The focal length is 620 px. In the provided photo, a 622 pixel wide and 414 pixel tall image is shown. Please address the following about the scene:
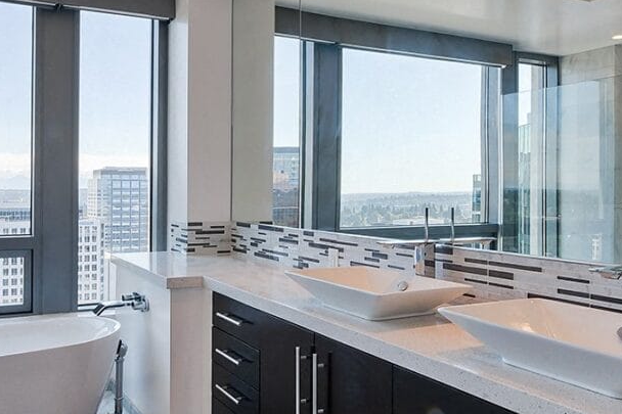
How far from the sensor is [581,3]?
195cm

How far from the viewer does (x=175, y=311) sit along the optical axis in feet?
9.44

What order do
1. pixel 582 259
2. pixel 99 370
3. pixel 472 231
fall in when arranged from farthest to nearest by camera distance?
pixel 99 370
pixel 472 231
pixel 582 259

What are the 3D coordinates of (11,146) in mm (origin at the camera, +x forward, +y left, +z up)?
(3572, 1820, 368)

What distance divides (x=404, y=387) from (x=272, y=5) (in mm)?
2467

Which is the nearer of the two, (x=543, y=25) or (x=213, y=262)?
(x=543, y=25)

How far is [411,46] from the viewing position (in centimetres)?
269

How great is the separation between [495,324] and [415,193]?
1301 millimetres

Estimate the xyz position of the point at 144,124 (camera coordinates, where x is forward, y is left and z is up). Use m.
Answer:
(3.98, 1.11, 0.55)

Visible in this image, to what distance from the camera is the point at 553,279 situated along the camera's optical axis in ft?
6.34

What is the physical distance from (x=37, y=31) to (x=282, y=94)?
61.2 inches

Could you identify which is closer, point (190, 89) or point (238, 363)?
point (238, 363)

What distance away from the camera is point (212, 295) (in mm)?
2903

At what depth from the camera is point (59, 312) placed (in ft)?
12.2

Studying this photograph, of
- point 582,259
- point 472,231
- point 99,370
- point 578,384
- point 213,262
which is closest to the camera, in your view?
point 578,384

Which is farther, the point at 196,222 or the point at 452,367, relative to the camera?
the point at 196,222

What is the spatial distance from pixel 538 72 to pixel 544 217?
0.47 m

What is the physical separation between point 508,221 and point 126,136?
103 inches

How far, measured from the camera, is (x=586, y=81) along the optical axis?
6.21ft

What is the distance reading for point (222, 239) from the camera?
12.6 feet

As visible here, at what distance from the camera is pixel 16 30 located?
3553 mm

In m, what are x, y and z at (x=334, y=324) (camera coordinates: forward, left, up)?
(1.99, -0.06, -0.37)

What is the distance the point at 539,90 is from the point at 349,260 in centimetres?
120
